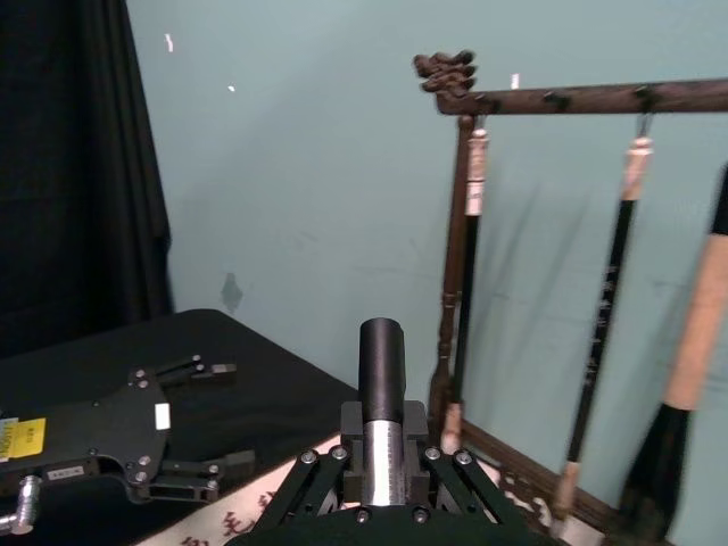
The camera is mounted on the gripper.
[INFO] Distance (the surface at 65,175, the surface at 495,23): 82 cm
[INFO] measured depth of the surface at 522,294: 41 cm
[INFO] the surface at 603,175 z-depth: 35 cm
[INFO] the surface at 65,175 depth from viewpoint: 84 cm
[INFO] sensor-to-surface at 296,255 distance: 63 cm
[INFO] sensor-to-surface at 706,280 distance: 20 cm
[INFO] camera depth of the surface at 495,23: 38 cm
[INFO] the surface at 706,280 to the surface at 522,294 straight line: 21 cm
